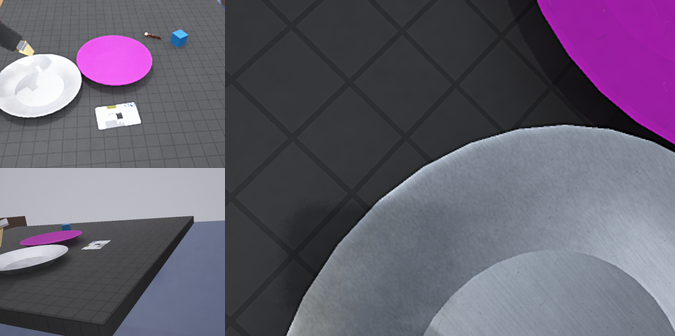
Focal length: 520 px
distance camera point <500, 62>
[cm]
18.9 cm.
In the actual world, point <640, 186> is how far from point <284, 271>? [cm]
12.1 cm.
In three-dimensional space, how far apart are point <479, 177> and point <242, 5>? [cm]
9.4 cm.
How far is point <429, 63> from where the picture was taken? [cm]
18.2 cm.
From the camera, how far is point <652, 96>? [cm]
18.7 cm.
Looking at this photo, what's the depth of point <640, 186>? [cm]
18.3 cm.
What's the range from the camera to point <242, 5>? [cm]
16.5 cm.
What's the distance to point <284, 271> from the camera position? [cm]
16.3 cm.
